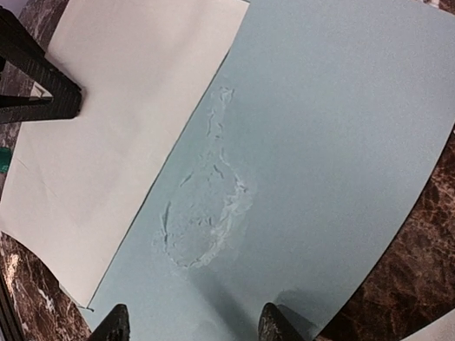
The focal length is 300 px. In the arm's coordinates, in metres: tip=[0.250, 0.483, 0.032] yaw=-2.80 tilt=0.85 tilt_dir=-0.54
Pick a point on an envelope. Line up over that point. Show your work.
Envelope: pixel (340, 114)
Where the gripper would land: (219, 307)
Error right in the picture ≈ 0.049 m
Error up in the picture ≈ 0.066 m
Picture right, in the arm's axes = (cos(yaw), sin(yaw)) = (cos(-2.80), sin(-2.80)) = (-0.942, -0.335)
Picture up, in the arm's axes = (-sin(yaw), cos(yaw)) = (0.335, -0.942)
Move = error right * picture right + error up * picture up = 0.049 * (-0.942, -0.335) + 0.066 * (0.335, -0.942) = (-0.024, -0.079) m
New position = tip + move = (0.250, 0.483) + (-0.024, -0.079) = (0.226, 0.404) m
Distance to move = sqrt((-0.024)^2 + (-0.079)^2) = 0.083 m
Lined up before moving (within 0.02 m)? 0.083 >= 0.02, so no
